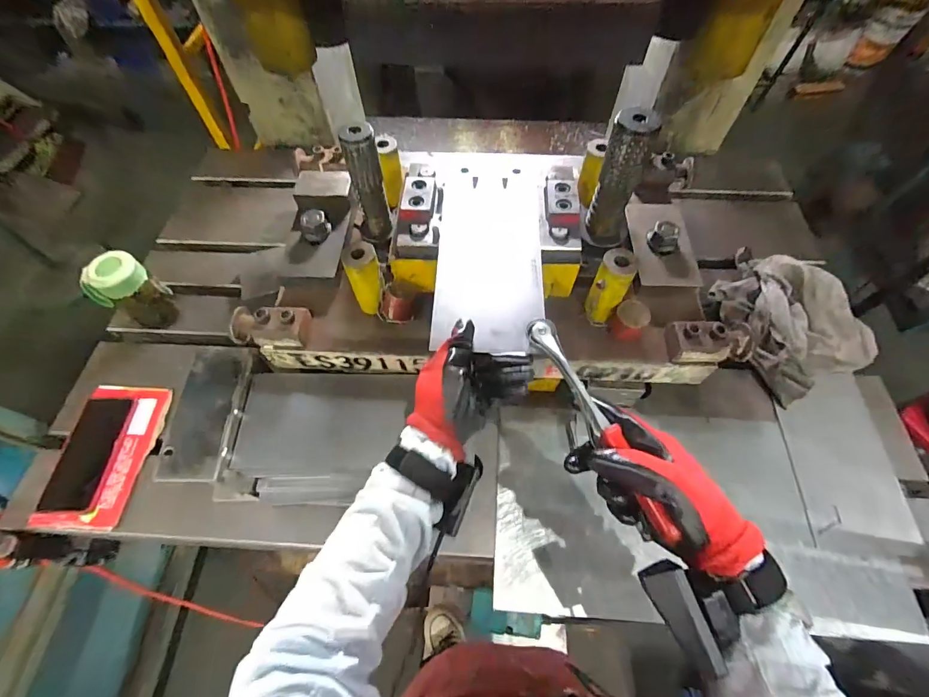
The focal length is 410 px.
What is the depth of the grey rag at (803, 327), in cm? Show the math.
Endpoints: (746, 247), (827, 374)
True size ≈ 23.6 cm
Size in the image = √((827 − 746)² + (374 − 247)²) = 151 px
Depth = focal length × true size ÷ size in the image = 410 × 23.6 ÷ 151 = 64.1 cm
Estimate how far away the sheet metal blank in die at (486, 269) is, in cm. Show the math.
Endpoints: (497, 167), (485, 352)
True size ≈ 22.4 cm
Size in the image = √((497 − 485)² + (352 − 167)²) = 185 px
Depth = focal length × true size ÷ size in the image = 410 × 22.4 ÷ 185 = 49.6 cm
